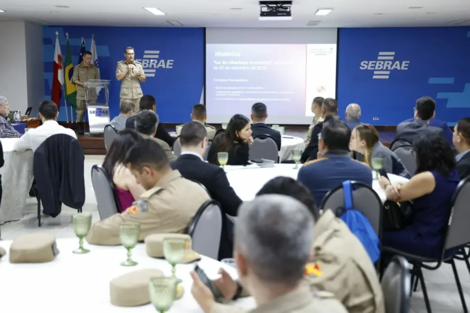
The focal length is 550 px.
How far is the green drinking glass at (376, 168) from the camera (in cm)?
425.4
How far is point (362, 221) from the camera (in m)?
2.60
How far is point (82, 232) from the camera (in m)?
2.33
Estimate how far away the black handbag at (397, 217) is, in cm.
339.3
